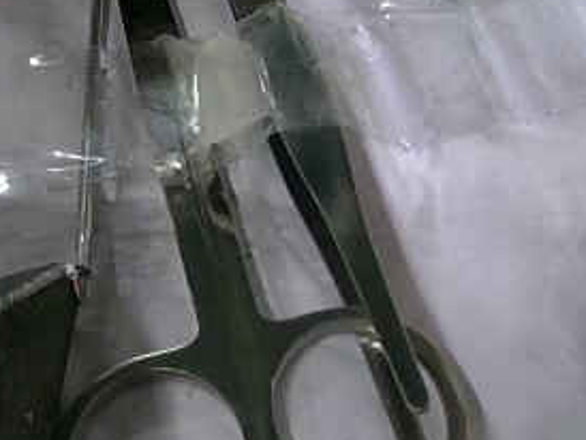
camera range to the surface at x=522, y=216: 11.1 centimetres
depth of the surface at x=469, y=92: 12.5 centimetres
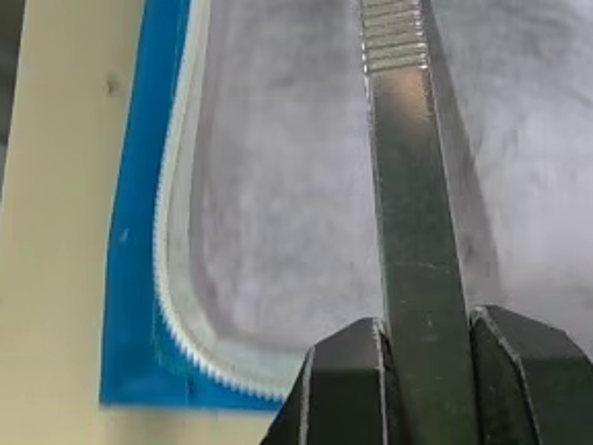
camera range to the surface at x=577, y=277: 11.2 centimetres
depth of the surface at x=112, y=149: 12.6 centimetres
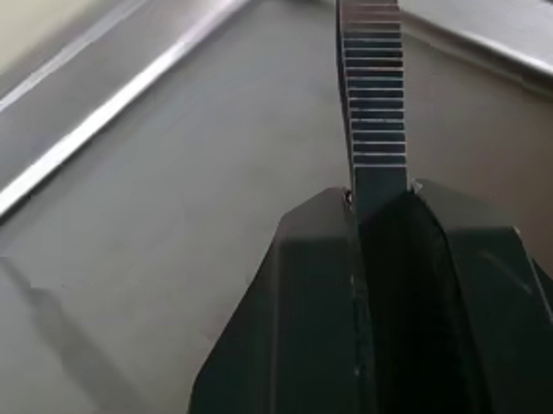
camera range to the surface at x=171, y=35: 26.3 centimetres
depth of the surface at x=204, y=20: 27.1 centimetres
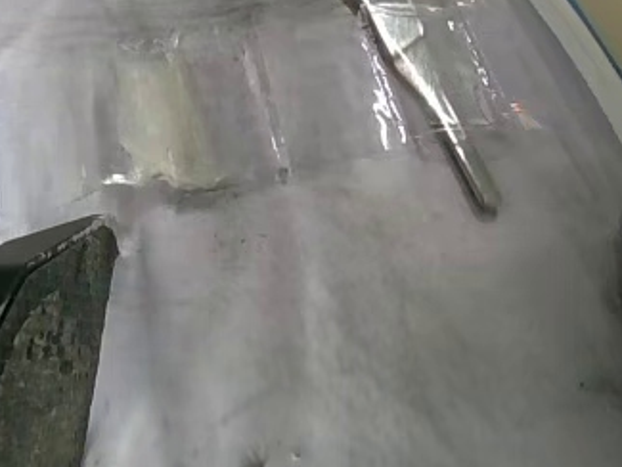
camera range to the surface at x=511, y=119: 11.3 centimetres
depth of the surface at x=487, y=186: 10.6 centimetres
